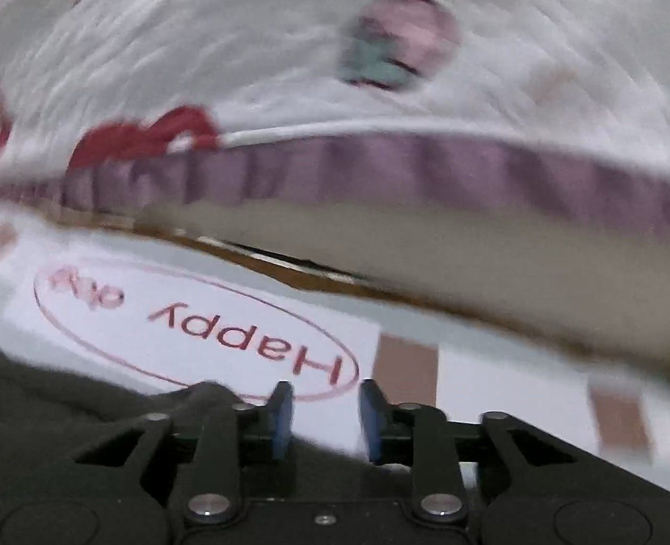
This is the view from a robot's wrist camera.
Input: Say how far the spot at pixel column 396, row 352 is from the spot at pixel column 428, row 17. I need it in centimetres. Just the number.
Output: 22.9
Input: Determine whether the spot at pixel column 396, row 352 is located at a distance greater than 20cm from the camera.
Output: yes
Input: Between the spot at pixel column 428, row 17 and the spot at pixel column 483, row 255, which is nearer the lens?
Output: spot at pixel column 428, row 17
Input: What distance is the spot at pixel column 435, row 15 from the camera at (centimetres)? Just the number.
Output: 20.3
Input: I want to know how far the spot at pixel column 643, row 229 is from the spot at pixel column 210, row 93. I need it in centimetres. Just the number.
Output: 33.5
